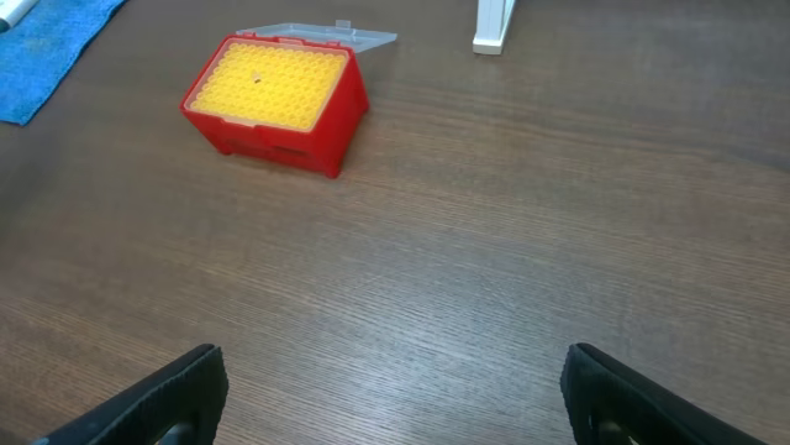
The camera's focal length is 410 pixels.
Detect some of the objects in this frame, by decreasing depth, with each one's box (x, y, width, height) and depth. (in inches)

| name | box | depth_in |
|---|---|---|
| blue cloth | [0, 0, 125, 125] | 18.8 |
| white plastic stand | [473, 0, 43, 54] | 13.3 |
| red pipette tip box | [179, 35, 190, 143] | 11.6 |

